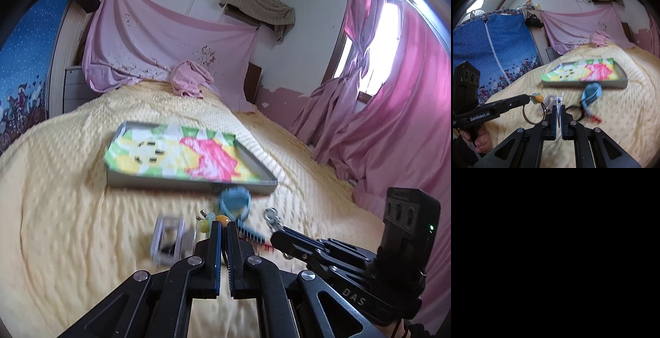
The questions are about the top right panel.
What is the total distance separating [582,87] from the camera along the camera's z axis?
26.6 cm

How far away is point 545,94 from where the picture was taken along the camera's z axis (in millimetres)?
303

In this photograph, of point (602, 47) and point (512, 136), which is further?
point (602, 47)

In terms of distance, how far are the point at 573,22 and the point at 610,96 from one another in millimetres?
1748

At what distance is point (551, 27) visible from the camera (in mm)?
1378

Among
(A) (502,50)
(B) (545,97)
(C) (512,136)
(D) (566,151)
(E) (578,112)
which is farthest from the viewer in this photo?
(A) (502,50)

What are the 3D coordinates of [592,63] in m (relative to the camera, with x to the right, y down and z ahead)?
(0.206, -0.136, 0.418)

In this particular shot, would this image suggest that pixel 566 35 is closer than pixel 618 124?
No

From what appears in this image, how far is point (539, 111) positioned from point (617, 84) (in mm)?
267

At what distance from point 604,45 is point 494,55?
141.7 cm

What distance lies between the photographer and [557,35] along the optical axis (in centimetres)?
137.7

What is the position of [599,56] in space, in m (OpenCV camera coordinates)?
(0.355, -0.258, 0.559)

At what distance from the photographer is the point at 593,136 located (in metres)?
0.061

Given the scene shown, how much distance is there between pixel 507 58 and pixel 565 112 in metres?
1.054

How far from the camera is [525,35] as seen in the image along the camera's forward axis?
101.0 centimetres

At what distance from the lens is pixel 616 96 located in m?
0.181

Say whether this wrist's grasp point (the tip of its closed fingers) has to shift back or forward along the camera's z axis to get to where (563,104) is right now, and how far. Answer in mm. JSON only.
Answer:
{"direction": "forward", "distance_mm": 113}

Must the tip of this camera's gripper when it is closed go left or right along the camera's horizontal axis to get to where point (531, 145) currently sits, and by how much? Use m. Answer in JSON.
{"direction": "left", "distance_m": 0.021}

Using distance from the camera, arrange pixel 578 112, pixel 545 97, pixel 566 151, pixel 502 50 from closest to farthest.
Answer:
pixel 566 151 → pixel 578 112 → pixel 545 97 → pixel 502 50

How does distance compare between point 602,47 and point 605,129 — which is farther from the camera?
point 602,47

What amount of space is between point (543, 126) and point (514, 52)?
1126mm

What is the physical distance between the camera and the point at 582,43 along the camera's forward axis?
1.164 meters

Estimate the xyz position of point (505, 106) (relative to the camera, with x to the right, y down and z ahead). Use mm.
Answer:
(-77, 29, 98)

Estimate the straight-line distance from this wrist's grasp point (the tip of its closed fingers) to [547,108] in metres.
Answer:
0.096

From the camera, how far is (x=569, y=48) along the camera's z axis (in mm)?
1296

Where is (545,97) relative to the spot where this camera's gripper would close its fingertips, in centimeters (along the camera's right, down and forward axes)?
(-4.3, 0.2, 15.7)

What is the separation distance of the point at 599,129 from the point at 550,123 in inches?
2.09
